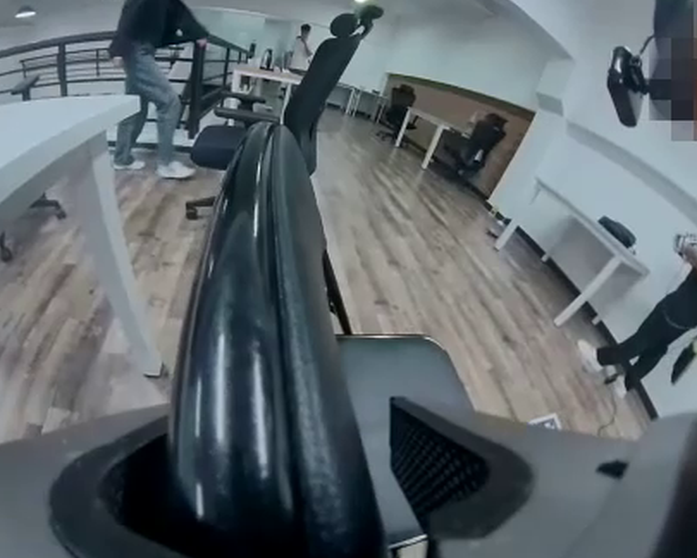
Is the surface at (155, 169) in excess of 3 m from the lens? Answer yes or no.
No
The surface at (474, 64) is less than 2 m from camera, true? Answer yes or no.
No
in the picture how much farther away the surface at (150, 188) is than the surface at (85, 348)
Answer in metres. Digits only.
0.74
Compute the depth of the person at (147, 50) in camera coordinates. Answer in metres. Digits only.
0.92
